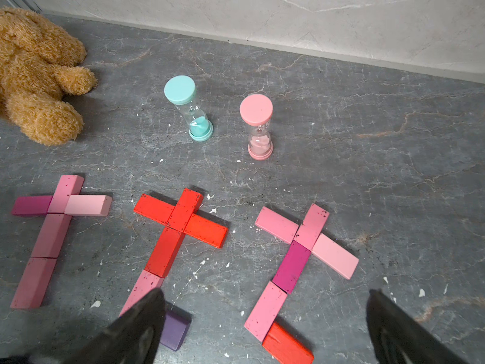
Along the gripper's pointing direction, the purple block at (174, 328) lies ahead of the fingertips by 9.1 cm.
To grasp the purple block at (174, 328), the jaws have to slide left.
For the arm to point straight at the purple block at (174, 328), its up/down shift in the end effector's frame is 18.2 cm down.
